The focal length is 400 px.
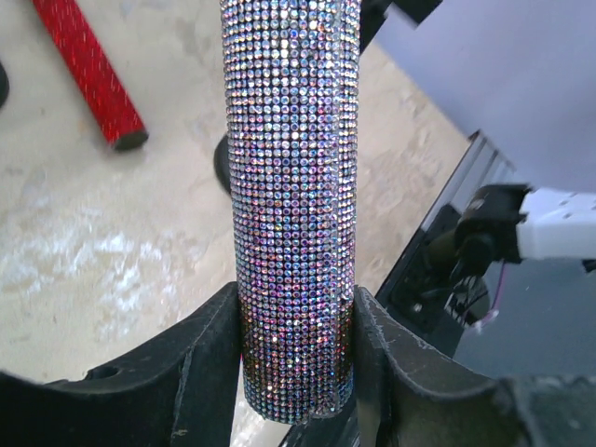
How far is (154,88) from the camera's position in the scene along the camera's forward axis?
46.1 cm

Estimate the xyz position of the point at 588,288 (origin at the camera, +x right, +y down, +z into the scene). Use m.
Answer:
(0.503, 0.112, 0.660)

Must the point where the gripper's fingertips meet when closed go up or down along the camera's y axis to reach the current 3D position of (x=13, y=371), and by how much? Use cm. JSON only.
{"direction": "down", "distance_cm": 8.8}

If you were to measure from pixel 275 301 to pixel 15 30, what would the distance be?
0.467 m

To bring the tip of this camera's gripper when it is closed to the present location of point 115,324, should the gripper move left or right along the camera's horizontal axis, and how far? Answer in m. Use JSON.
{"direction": "left", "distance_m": 0.159}

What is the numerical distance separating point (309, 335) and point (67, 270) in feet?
1.086

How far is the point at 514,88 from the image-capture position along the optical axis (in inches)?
24.11

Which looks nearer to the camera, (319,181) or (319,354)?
(319,354)

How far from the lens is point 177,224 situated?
0.411m

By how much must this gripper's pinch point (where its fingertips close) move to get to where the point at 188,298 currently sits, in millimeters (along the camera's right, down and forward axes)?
(-104, 46, 240)

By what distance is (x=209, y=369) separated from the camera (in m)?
0.075

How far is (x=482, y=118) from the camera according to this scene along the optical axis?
674 mm

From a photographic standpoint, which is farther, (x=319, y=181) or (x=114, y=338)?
(x=114, y=338)

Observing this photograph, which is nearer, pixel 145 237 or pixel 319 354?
pixel 319 354

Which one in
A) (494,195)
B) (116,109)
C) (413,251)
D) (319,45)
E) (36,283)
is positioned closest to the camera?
(319,45)

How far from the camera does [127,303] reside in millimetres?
365

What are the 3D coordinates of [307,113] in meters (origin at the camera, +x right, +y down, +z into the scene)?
(0.003, -0.029, 0.104)

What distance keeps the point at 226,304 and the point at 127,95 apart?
0.360 m

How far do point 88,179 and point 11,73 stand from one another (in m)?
0.129

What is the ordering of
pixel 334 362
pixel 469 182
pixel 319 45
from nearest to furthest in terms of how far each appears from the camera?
pixel 334 362, pixel 319 45, pixel 469 182

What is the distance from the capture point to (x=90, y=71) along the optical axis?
1.300ft

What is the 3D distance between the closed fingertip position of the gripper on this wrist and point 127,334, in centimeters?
26.5

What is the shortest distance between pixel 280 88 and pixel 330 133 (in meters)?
0.017

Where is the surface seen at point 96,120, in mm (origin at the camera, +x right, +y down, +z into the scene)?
(-195, -100, 398)

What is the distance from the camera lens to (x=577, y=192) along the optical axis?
651mm

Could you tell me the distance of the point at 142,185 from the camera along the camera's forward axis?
1.351 ft
